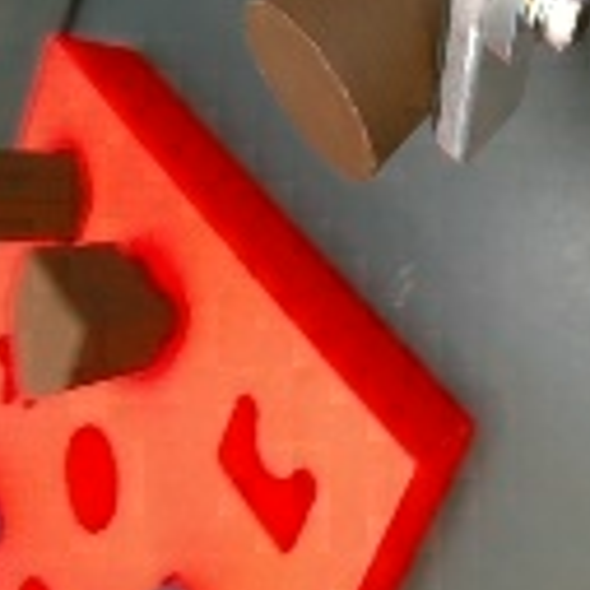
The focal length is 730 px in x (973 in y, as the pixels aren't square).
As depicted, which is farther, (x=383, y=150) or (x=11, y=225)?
(x=11, y=225)

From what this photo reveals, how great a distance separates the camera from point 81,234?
33.9 centimetres

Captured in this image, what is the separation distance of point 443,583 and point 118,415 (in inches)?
5.80

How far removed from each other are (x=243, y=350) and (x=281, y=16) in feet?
0.528

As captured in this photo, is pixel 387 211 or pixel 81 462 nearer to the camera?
pixel 387 211

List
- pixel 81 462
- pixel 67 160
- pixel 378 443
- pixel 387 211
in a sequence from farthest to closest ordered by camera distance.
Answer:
pixel 81 462, pixel 67 160, pixel 387 211, pixel 378 443

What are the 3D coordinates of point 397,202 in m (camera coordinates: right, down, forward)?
(0.042, -0.029, 0.294)

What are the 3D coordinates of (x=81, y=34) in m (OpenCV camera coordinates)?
(-0.120, -0.110, 0.410)

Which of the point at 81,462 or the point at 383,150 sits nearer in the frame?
the point at 383,150

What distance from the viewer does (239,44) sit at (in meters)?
0.340

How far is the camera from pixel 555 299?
10.12 inches

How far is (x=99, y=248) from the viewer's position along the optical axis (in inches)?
11.75

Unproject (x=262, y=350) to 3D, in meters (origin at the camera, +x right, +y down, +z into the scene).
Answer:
(-0.012, 0.015, 0.276)

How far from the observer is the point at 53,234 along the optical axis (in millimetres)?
330

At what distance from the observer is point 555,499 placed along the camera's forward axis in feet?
0.862

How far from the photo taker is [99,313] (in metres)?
0.272

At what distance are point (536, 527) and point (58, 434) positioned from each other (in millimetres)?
218

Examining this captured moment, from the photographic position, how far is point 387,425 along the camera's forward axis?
0.817ft

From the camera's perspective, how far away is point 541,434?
264 millimetres

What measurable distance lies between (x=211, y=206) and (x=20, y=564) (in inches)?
7.11

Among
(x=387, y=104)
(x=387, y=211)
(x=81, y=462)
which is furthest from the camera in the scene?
(x=81, y=462)

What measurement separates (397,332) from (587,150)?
94 mm

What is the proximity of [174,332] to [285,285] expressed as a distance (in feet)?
0.170
